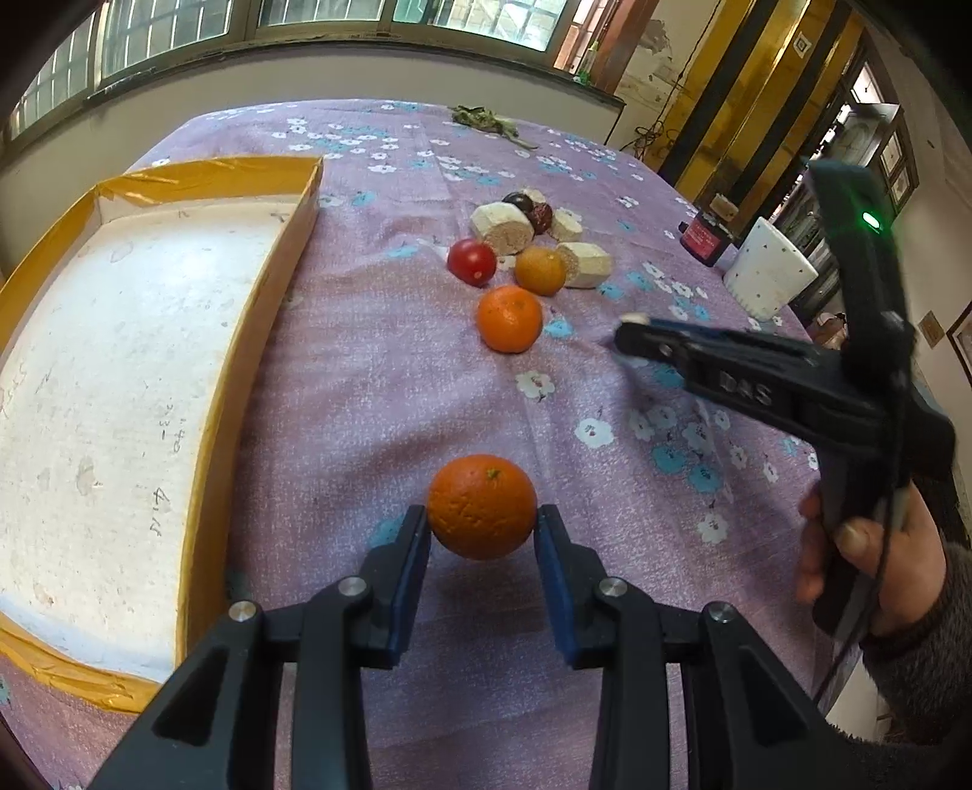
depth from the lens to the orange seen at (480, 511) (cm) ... 10
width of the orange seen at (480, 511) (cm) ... 3
